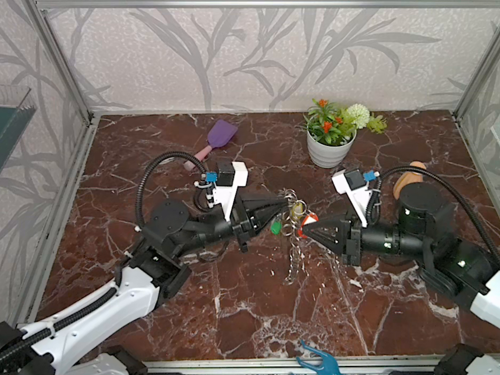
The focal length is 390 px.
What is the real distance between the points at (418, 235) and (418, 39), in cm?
70.0
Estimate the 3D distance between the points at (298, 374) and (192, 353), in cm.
21.9
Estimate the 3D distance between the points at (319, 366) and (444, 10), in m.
0.898
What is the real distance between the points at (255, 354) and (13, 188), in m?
0.666
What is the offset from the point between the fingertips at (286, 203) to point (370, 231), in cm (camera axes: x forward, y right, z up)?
-6.0, 12.6, -3.4
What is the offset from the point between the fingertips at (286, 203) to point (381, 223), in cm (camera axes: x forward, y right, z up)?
-5.3, 14.5, -2.4
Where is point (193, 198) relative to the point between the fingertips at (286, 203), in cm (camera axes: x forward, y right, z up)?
-3.3, -15.3, 1.3
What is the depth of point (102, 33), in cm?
105.1
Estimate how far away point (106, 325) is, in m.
0.506
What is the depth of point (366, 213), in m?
0.604
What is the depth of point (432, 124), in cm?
121.4
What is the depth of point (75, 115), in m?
1.226
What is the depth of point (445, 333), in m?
0.826
